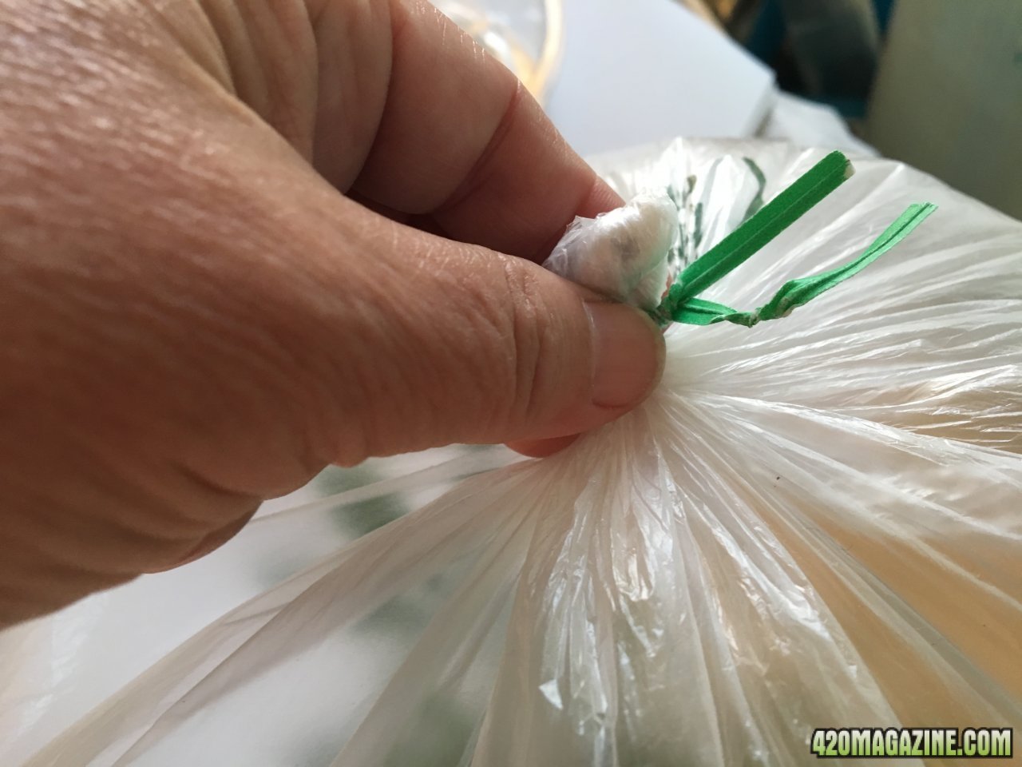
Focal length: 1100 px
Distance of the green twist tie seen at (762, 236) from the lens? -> Roughly 148 mm.
